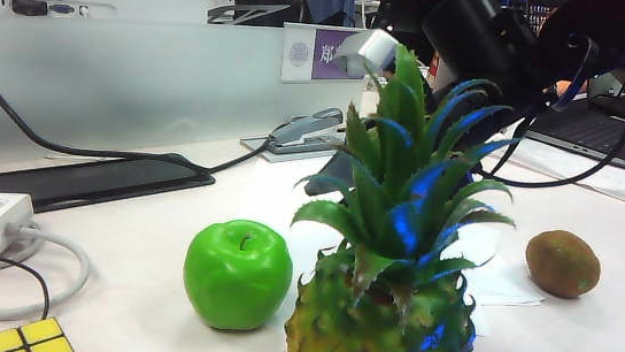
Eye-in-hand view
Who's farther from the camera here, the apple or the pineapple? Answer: The apple.
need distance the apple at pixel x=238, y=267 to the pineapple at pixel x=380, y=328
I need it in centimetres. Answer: 15.0 centimetres.
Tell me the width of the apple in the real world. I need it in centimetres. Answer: 7.6 centimetres.
